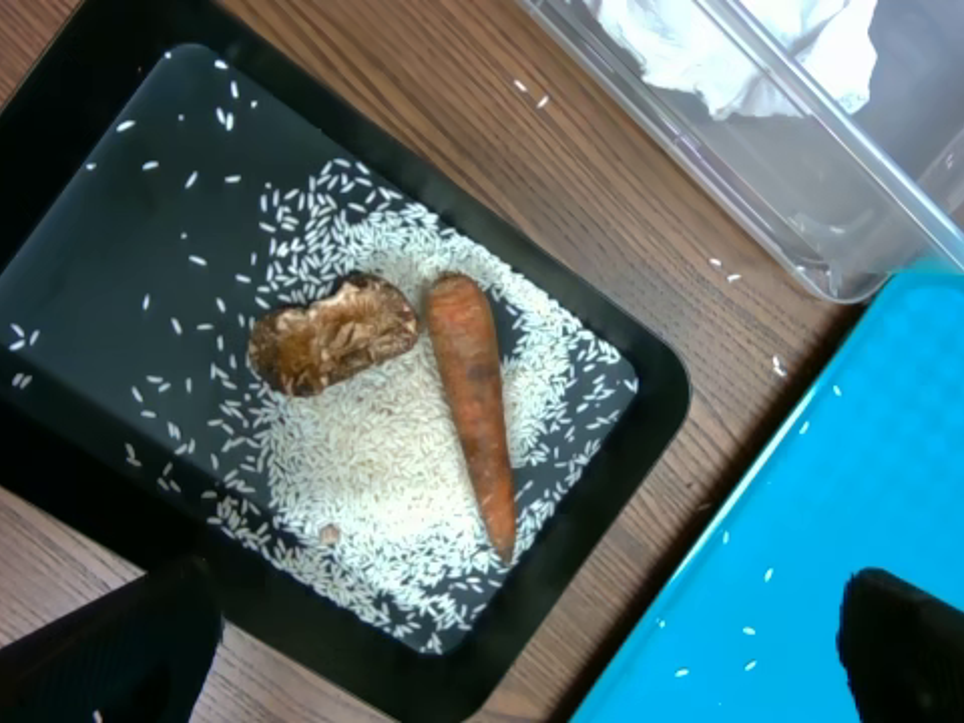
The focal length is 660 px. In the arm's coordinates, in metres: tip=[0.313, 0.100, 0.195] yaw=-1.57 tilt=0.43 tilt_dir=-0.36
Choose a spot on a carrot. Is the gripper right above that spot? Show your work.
Carrot: pixel (470, 410)
Spot straight below the gripper: (460, 422)
Gap right in the image ≈ 0.004 m
Gap up in the image ≈ 0.005 m
Image right, in the arm's axes = (cos(yaw), sin(yaw)) = (cos(-1.57), sin(-1.57)) = (0.001, -1.000)
Image up, in the arm's axes = (-sin(yaw), cos(yaw)) = (1.000, 0.001)
Move = gap right · image right + gap up · image up = 0.004 · (0.001, -1.000) + 0.005 · (1.000, 0.001) = (0.005, -0.004) m
New position = tip + move = (0.313, 0.100) + (0.005, -0.004) = (0.318, 0.096) m
Distance to move = √(0.005² + (-0.004)²) = 0.006 m
Lined up (within 0.02 m)? 0.006 < 0.02, so yes
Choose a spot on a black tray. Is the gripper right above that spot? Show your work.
Black tray: pixel (109, 262)
Spot straight below the gripper: (460, 422)
Gap right in the image ≈ -0.143 m
Gap up in the image ≈ 0.064 m
Image right, in the arm's axes = (cos(yaw), sin(yaw)) = (cos(-1.57), sin(-1.57)) = (0.001, -1.000)
Image up, in the arm's axes = (-sin(yaw), cos(yaw)) = (1.000, 0.001)
Move = gap right · image right + gap up · image up = -0.143 · (0.001, -1.000) + 0.064 · (1.000, 0.001) = (0.064, 0.143) m
New position = tip + move = (0.313, 0.100) + (0.064, 0.143) = (0.377, 0.243) m
Distance to move = √(0.064² + 0.143²) = 0.157 m
Lined up (within 0.02 m)? 0.157 ≥ 0.02, so no
